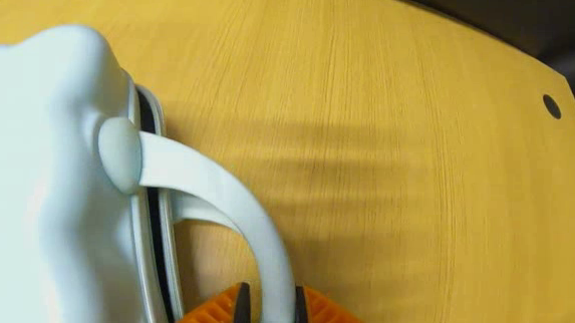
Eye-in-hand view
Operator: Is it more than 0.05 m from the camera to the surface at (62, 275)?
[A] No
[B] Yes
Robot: B
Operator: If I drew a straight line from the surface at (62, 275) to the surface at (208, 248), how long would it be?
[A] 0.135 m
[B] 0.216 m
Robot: A
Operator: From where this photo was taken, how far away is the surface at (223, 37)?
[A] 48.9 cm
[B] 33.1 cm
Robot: B
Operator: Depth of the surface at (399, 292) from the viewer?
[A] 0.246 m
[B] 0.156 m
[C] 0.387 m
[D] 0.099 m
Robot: A
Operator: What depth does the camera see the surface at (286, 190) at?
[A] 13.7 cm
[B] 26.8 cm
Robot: B
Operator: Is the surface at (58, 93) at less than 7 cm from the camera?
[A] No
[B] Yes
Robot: A
